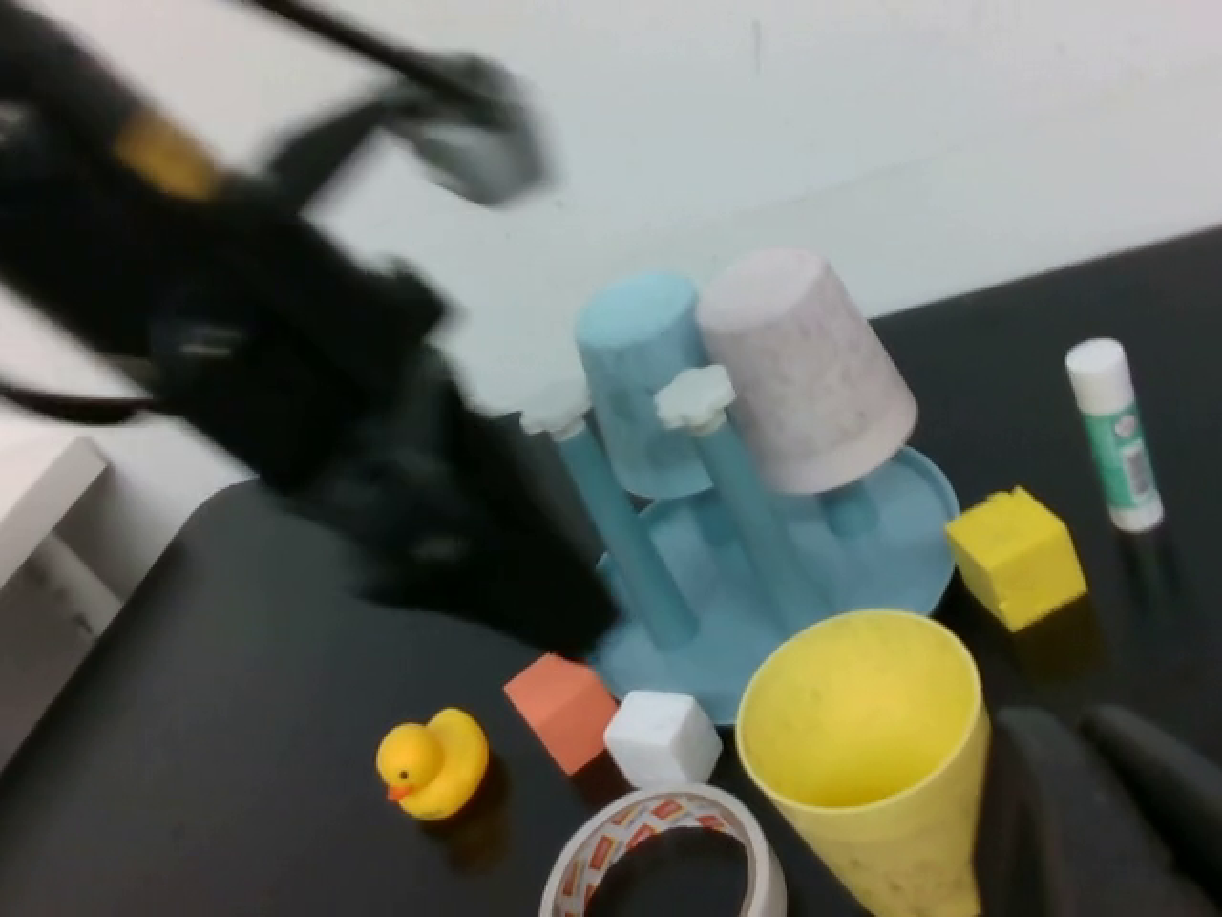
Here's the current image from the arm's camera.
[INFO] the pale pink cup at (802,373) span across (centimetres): 5.9
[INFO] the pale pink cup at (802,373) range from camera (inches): 16.5
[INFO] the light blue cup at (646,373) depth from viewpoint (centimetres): 43.3
